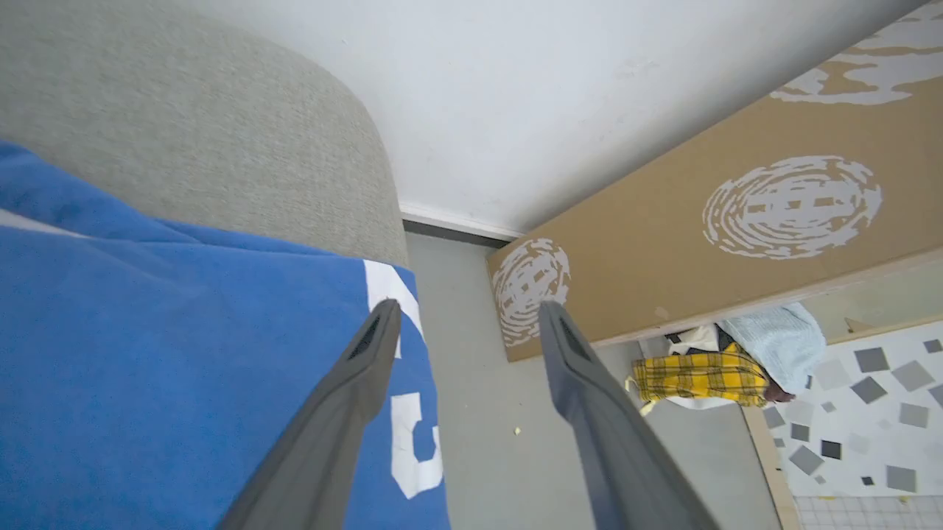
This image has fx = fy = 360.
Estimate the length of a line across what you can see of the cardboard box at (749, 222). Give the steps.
Actual size ≈ 22.5 cm
Endpoints: (699, 135), (793, 298)
Size in pixels = √((793 − 699)² + (298 − 135)²) = 188 px
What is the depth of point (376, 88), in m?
0.408
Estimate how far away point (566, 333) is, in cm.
8.8
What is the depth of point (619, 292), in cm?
54.5
